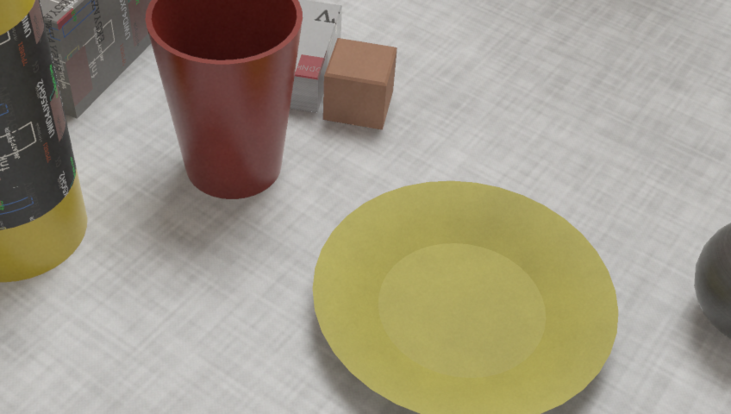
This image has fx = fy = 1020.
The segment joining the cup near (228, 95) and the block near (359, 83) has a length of 4.4in.
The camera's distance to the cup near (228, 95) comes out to 19.9in.
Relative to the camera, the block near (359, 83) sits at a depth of 23.4in.
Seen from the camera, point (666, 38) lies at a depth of 27.5in.
